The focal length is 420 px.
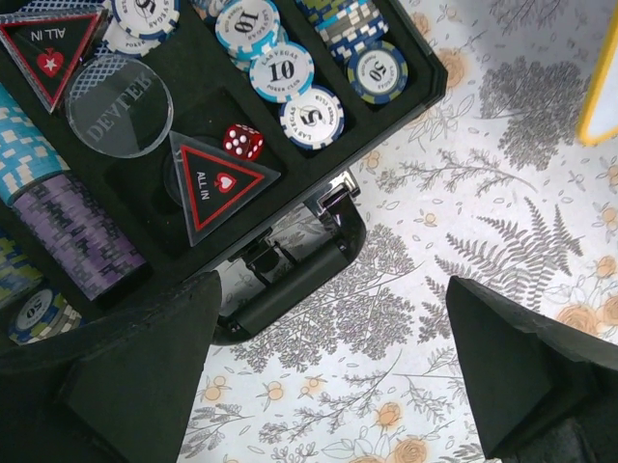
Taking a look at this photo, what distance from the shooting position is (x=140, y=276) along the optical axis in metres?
0.262

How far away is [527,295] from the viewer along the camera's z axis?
0.329 m

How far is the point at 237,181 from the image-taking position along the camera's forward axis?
0.856 feet

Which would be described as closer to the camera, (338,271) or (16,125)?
(16,125)

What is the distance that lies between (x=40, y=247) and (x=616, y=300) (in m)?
0.431

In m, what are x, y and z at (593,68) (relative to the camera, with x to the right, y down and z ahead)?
(0.231, -0.133, 0.320)

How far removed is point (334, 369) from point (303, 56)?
0.228 m

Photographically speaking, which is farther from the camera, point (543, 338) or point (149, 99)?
point (149, 99)

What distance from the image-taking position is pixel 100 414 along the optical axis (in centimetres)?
8.3

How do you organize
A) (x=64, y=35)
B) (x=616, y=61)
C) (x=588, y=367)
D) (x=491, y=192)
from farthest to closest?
(x=491, y=192)
(x=64, y=35)
(x=616, y=61)
(x=588, y=367)

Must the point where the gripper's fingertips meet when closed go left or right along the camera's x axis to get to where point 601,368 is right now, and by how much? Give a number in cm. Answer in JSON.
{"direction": "right", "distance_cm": 3.9}

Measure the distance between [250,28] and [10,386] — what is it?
0.238 metres

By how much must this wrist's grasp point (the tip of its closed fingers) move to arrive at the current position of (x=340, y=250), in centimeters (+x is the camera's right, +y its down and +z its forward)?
(1.5, -0.7, 14.6)

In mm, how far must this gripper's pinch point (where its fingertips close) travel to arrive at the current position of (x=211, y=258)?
132

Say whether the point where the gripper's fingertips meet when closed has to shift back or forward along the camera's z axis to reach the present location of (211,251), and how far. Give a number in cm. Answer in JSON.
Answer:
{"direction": "forward", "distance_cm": 11.3}

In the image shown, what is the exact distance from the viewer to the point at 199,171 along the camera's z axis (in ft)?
0.849

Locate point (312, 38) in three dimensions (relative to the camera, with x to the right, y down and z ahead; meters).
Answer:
(0.002, -0.118, 0.254)

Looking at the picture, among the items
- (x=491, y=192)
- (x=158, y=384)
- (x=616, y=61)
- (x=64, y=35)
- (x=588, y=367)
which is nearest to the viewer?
(x=588, y=367)

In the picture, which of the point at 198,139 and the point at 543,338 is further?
the point at 198,139

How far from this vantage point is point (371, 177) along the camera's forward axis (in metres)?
0.315

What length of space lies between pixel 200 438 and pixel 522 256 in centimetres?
29.3

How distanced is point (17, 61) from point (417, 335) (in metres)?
0.320

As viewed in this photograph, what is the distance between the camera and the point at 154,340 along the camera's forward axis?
0.104 meters

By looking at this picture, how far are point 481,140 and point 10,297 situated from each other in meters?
0.336

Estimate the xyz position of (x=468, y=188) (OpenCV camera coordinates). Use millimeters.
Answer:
(126, -34, 320)

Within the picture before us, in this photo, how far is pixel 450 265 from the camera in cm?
32.4

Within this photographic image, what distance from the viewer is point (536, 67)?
1.041 feet
